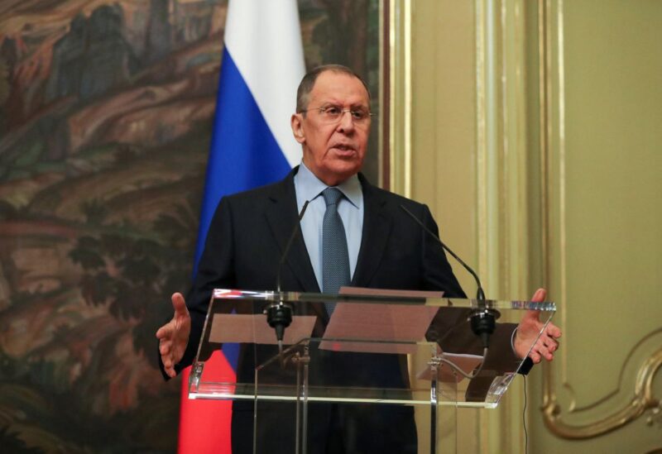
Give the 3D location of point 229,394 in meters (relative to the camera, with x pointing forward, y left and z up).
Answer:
(4.71, 0.24, -0.40)

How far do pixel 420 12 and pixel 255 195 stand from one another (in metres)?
3.43

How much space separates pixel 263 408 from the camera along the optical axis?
4.31 m

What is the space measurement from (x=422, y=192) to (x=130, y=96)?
60.5 inches

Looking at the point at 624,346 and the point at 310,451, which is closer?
the point at 310,451

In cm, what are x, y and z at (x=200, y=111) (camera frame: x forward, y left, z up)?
(902, 59, 52)

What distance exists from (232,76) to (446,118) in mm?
1404

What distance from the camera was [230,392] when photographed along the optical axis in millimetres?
4711

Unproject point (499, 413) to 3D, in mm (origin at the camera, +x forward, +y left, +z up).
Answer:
(9344, -788, -872)

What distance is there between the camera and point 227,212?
21.2ft

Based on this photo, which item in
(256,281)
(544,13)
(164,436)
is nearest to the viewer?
(256,281)

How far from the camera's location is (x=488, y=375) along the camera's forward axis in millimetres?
4723

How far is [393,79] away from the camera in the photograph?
9.52 m

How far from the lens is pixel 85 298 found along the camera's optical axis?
28.0 feet

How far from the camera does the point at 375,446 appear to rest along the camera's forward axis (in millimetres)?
4223

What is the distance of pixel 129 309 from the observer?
8.59 m

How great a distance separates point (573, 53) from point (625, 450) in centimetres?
201

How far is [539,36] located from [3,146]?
2.86 metres

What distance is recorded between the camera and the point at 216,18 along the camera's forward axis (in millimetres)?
9234

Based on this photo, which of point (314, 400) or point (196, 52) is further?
point (196, 52)

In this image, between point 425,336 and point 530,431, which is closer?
point 425,336

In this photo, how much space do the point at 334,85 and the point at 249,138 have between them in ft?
5.86

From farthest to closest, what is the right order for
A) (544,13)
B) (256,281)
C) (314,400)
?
(544,13) → (256,281) → (314,400)
